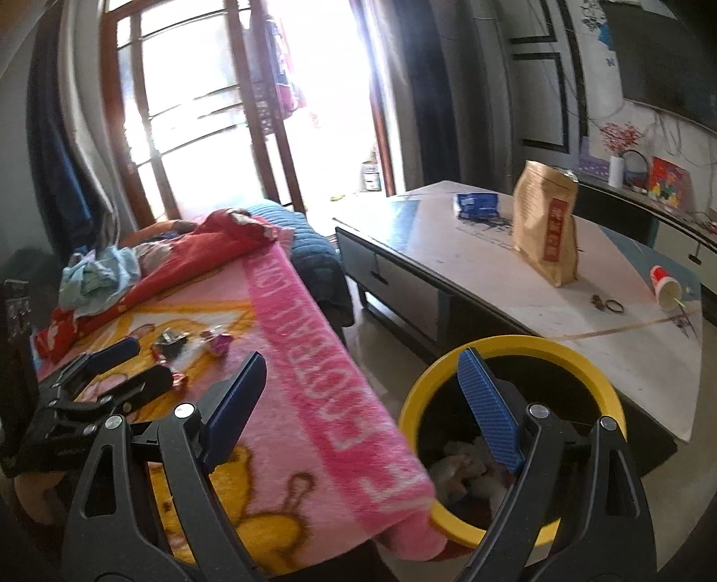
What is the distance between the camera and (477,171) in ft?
6.255

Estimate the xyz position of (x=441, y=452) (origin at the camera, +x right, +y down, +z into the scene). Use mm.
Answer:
(137, 276, 382)

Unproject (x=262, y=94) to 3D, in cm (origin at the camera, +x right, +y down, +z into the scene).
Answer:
(-58.4, -116.5, 131.9)

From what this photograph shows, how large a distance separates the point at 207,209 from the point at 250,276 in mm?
1342

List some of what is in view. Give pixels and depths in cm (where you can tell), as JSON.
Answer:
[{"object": "blue packet", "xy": [477, 203], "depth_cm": 86.0}, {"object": "low white table", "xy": [493, 263], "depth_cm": 63.0}, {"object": "brown paper bag", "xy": [547, 228], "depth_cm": 47.4}, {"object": "yellow-rimmed black bin", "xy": [516, 358], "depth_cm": 31.9}, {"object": "tipped red-and-white cup", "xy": [666, 286]}]

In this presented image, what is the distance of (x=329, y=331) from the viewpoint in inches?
13.32

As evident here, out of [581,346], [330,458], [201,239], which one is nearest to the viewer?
[330,458]

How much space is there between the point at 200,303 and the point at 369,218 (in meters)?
0.729

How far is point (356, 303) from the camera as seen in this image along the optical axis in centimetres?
132.5

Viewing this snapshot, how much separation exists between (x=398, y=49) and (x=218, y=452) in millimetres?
1926

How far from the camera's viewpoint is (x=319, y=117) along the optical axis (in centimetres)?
211.9

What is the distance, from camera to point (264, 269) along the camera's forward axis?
19.82 inches

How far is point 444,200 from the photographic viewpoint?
3.529 ft

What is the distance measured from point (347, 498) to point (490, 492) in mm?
282

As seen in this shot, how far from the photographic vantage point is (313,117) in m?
2.090

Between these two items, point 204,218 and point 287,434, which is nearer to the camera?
point 287,434

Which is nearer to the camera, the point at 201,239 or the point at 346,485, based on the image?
the point at 346,485

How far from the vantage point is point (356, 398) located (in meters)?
0.246
